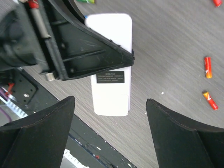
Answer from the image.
[request] Camera-wise, the white remote control @ (110, 84) or the spot at pixel (175, 70), which is closer?
Options: the white remote control @ (110, 84) | the spot at pixel (175, 70)
[reply] the white remote control @ (110, 84)
[request] distance from camera to the spot at pixel (197, 126)?
Options: 18 millimetres | 35 millimetres | 9 millimetres | 71 millimetres
[reply] 71 millimetres
[request] How far into the scene is the spot at pixel (167, 18), counting from the camera?
Options: 280 millimetres | 401 millimetres | 573 millimetres | 821 millimetres
[reply] 280 millimetres
[request] Could you estimate how far the spot at pixel (109, 136) is from the camera?
Options: 69 millimetres | 206 millimetres | 355 millimetres | 119 millimetres
[reply] 355 millimetres
[request] The spot at pixel (109, 136) and the white remote control @ (110, 84): distance?
Options: 403 millimetres | 220 millimetres
[reply] 220 millimetres
[request] what is distance of the spot at pixel (143, 19) to the camera
Options: 622 millimetres | 289 millimetres
[reply] 289 millimetres
